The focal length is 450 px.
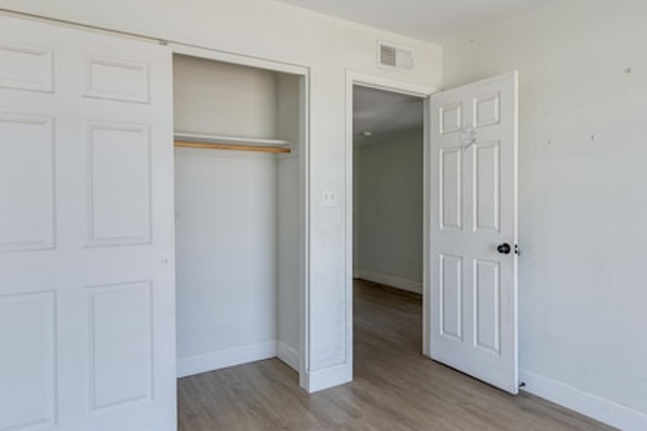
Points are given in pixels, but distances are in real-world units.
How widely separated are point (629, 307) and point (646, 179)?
71 cm

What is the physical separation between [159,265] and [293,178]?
1258 millimetres

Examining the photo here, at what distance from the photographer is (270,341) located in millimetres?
3743

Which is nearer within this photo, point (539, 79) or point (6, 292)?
point (6, 292)

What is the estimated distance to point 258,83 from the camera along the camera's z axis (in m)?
3.58

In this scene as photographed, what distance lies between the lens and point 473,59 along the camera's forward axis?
3.31 m

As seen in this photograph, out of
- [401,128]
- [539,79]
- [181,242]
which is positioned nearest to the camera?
[539,79]

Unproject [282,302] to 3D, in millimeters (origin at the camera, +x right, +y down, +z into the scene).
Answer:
(-327, 703, 3688)

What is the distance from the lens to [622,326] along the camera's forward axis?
2.47 meters

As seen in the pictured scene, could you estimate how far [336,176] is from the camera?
10.3 ft

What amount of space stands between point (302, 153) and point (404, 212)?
158 inches

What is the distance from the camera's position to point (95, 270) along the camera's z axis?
2.30 metres

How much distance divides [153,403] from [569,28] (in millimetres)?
3258

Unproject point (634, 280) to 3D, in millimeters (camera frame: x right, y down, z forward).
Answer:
(1728, 360, 2414)

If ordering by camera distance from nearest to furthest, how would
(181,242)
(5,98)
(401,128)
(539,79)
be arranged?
(5,98) < (539,79) < (181,242) < (401,128)

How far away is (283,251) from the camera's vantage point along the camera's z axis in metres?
3.64

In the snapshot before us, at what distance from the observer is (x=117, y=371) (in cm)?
238

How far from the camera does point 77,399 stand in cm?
229

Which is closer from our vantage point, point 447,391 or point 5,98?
point 5,98

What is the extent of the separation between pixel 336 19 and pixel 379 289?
452 centimetres

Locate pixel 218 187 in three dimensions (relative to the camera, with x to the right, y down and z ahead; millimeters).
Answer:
(-798, -221, 3477)

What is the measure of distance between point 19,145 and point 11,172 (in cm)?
13

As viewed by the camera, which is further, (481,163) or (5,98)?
(481,163)
